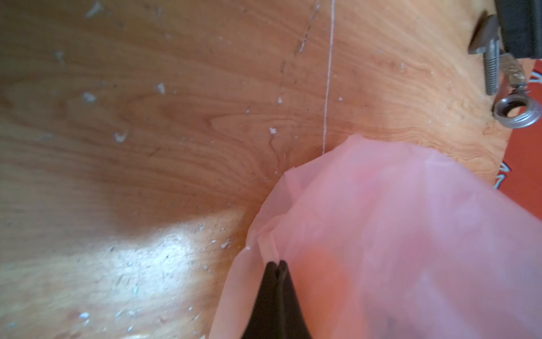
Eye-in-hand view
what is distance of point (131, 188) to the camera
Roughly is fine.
The camera is 9 centimeters from point (131, 188).
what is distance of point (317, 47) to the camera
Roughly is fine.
The camera is 13 centimeters from point (317, 47).
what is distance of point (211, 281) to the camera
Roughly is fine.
The camera is 13 centimeters from point (211, 281).
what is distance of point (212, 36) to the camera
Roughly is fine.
The camera is 10 centimeters from point (212, 36).
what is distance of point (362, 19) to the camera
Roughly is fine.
The camera is 14 centimeters from point (362, 19).
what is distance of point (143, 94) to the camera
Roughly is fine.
The camera is 9 centimeters from point (143, 94).
